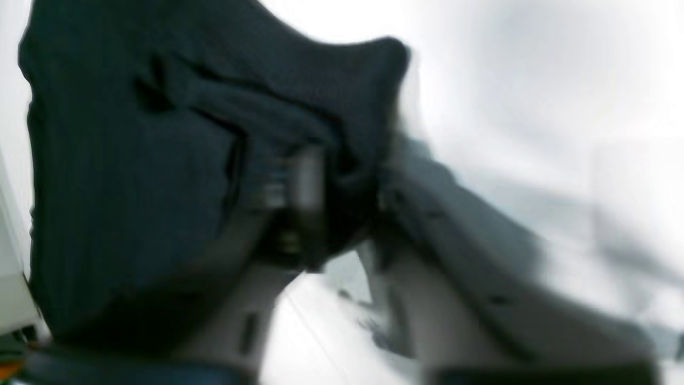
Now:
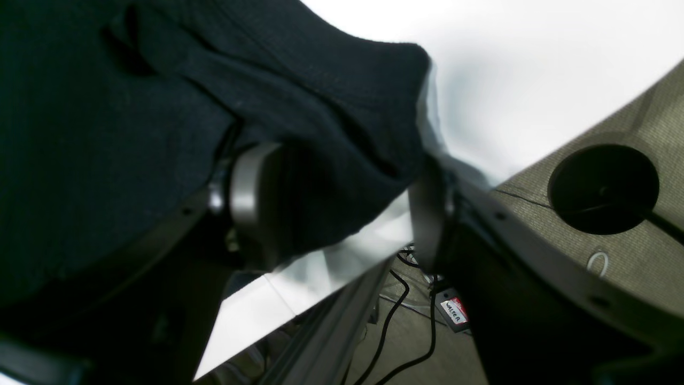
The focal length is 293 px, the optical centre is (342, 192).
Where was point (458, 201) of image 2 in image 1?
on the gripper
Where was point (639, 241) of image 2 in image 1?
out of view
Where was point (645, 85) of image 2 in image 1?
out of view
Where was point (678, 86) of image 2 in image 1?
out of view
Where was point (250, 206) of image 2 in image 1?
moved
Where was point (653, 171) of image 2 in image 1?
out of view
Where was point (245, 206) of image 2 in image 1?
moved
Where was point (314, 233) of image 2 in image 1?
moved
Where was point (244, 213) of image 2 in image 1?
moved
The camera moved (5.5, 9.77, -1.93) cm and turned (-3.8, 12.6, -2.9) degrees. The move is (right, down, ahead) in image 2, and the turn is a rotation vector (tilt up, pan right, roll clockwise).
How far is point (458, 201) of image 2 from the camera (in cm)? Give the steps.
In image 1: it moves with the camera, so can't triangulate
Depth by eye ≈ 8.2 cm
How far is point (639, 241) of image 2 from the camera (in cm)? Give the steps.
In image 1: out of view, so can't triangulate
Depth by eye ≈ 69.9 cm
